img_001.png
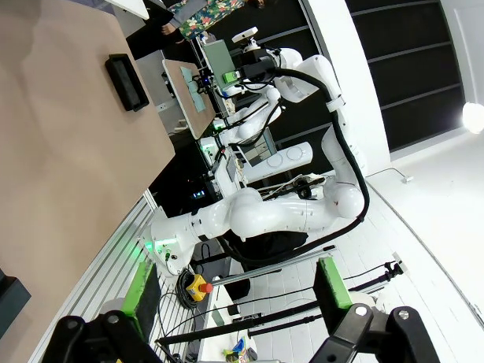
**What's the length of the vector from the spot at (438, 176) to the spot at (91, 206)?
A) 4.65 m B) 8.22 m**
A) 4.65 m

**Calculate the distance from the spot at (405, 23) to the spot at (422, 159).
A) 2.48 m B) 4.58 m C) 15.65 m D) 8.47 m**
A) 2.48 m

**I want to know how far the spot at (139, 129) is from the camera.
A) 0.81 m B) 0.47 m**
A) 0.81 m

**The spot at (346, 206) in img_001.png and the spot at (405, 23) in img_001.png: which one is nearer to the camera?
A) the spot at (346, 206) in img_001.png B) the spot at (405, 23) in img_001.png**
A) the spot at (346, 206) in img_001.png

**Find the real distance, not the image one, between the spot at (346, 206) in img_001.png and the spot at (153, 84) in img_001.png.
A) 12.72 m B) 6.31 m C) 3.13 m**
C) 3.13 m

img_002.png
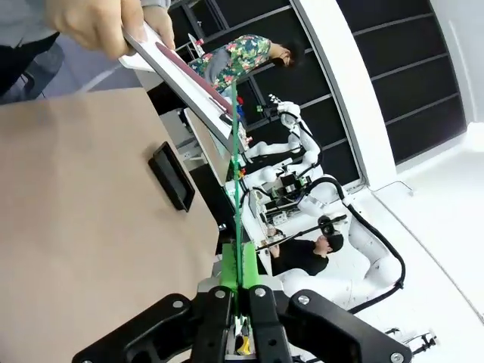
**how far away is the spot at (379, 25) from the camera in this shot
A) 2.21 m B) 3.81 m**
B) 3.81 m

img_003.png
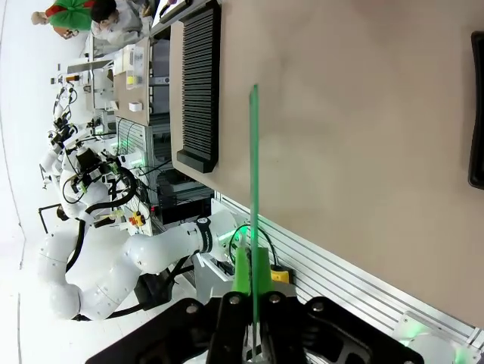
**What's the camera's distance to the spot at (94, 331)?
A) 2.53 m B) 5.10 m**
A) 2.53 m

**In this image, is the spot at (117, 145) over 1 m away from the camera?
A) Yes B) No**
A) Yes

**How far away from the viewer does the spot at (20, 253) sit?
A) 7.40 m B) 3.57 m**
B) 3.57 m

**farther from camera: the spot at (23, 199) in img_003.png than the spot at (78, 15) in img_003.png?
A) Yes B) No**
A) Yes

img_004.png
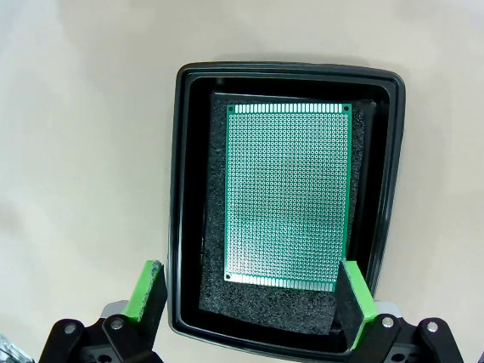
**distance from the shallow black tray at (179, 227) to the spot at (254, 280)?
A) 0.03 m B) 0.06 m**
B) 0.06 m

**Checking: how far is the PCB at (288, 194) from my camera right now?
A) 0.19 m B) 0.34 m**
A) 0.19 m

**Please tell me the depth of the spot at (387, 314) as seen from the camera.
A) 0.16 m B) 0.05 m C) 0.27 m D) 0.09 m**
D) 0.09 m

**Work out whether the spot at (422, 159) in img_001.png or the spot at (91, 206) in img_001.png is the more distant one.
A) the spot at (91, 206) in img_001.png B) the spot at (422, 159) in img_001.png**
B) the spot at (422, 159) in img_001.png

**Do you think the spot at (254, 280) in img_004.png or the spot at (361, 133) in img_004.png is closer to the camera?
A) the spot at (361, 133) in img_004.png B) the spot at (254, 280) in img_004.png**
A) the spot at (361, 133) in img_004.png

